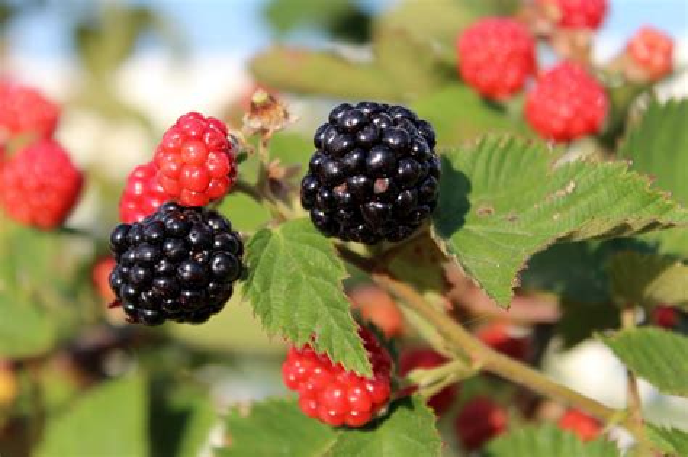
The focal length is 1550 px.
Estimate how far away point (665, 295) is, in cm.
27.8
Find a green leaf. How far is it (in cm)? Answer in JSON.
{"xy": [304, 292], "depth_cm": 24.1}
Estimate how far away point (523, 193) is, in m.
0.266
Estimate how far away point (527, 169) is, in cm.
27.0
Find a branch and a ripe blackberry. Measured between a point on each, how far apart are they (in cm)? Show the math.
Branch: at (486, 353), depth ≈ 26.0 cm
Ripe blackberry: at (372, 173), depth ≈ 24.2 cm
Offset in the image plane ≈ 3.5 cm
Depth offset = 26.0 - 24.2 = 1.8 cm
Straight-line distance = sqrt(offset in the image plane^2 + depth offset^2) = sqrt(3.5^2 + 1.8^2) = 3.9 cm
